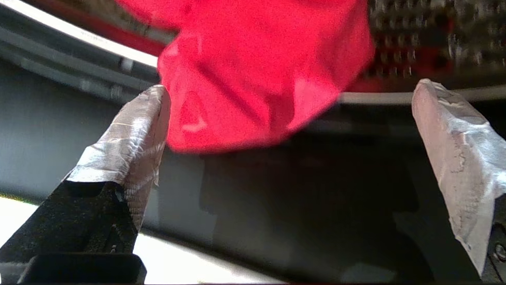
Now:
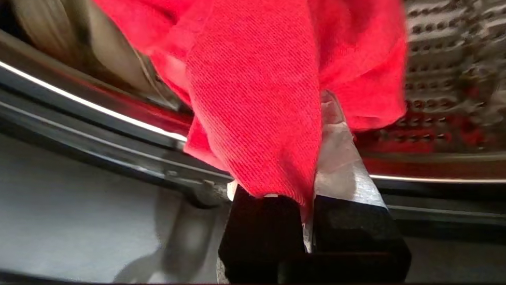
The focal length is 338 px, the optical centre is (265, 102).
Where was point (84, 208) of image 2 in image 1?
[9, 115]
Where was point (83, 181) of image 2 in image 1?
[9, 88]
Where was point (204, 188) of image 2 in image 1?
hidden
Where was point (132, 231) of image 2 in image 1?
[62, 143]
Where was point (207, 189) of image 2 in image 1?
hidden
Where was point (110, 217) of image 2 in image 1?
[37, 127]
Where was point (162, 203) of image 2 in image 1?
[96, 117]
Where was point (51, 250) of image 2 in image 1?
out of view
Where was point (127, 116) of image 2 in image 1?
[63, 26]
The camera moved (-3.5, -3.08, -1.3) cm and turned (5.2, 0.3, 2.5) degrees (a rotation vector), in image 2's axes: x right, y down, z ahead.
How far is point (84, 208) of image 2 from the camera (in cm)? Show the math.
Same point in image 1: (9, 115)
Lens distortion: small
Corrected for the turn = (9, 115) rotated by (-5.2, -0.3, -2.5) degrees = (5, 157)
Shift in x = 5 - 84 = -79 px
Pixels from centre = 5 - 265 = -260 px
Depth = (focal length * move right - pixels from centre * move ahead) / shift = (338 * (-3.5) - (-260) * (-1.3)) / (-79) = (-1183 - 338) / (-79) = -1521 / (-79) = 19.3 cm
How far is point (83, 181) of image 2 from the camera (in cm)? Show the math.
Same point in image 1: (9, 88)
Lens distortion: small
Corrected for the turn = (9, 88) rotated by (-5.2, -0.3, -2.5) degrees = (6, 130)
Shift in x = 6 - 83 = -77 px
Pixels from centre = 6 - 265 = -259 px
Depth = (focal length * move right - pixels from centre * move ahead) / shift = (338 * (-3.5) - (-259) * (-1.3)) / (-77) = (-1183 - 336.7) / (-77) = -1519.7 / (-77) = 19.7 cm
